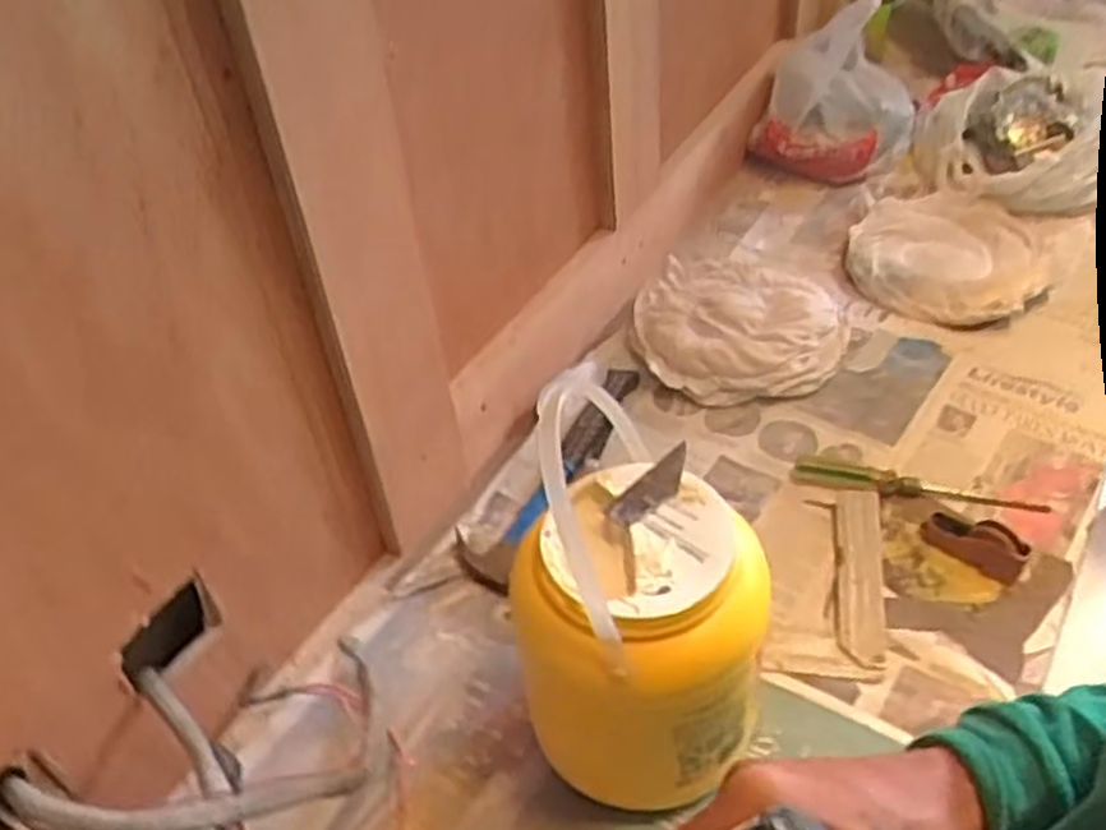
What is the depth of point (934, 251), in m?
0.993
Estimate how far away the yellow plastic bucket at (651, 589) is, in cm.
64.5
